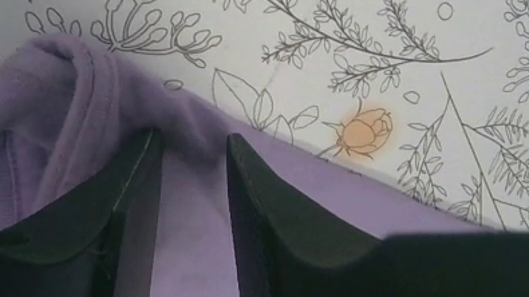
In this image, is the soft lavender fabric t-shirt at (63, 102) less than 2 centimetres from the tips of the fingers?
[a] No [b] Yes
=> a
